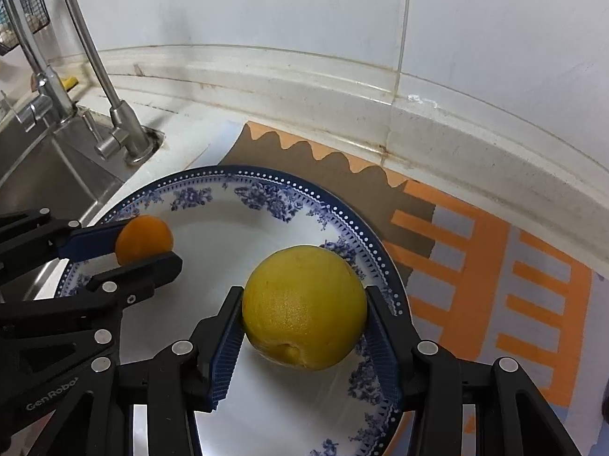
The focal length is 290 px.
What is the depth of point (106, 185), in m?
0.24
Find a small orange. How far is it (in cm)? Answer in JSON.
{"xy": [148, 236], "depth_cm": 14.3}
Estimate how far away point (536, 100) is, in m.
0.12
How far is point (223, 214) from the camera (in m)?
0.18
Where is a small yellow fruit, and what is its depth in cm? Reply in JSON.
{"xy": [303, 299], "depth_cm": 9.5}
